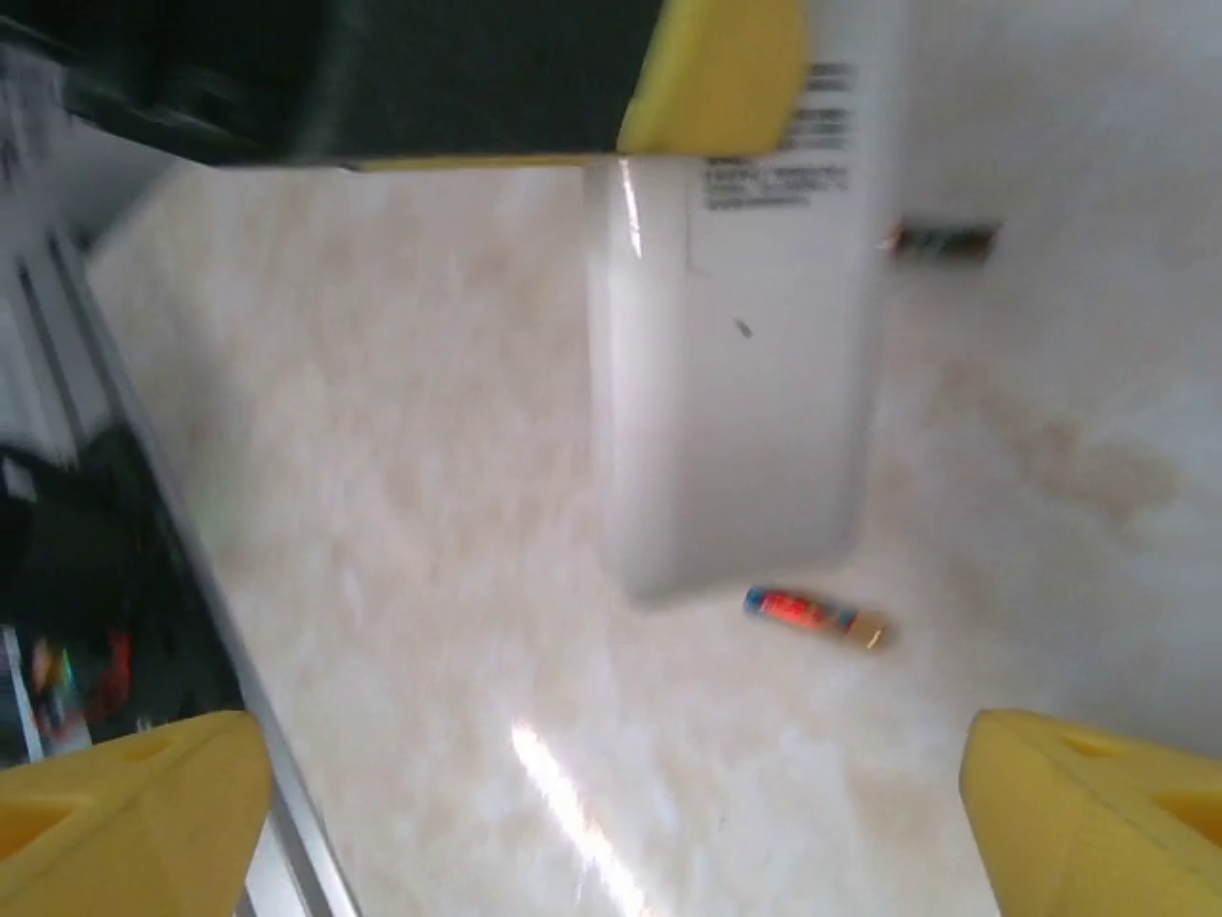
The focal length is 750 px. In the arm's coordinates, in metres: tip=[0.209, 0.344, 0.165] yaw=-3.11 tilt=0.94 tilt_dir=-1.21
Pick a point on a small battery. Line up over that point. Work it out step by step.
Small battery: at (799, 610)
Spot straight below the gripper: (819, 777)
Error right in the picture: about 0.001 m
Error up in the picture: about 0.048 m
Picture right, in the arm's axes = (cos(yaw), sin(yaw)) = (cos(-3.11), sin(-3.11)) = (-1.000, -0.032)
Picture up, in the arm's axes = (-sin(yaw), cos(yaw)) = (0.032, -1.000)
Move = error right * picture right + error up * picture up = 0.001 * (-1.000, -0.032) + 0.048 * (0.032, -1.000) = (0.001, -0.048) m
Goal = tip + move = (0.209, 0.344) + (0.001, -0.048) = (0.210, 0.296) m
Length of the move = sqrt(0.001^2 + (-0.048)^2) = 0.048 m
Lined up already (within 0.02 m)? 0.048 >= 0.02, so no
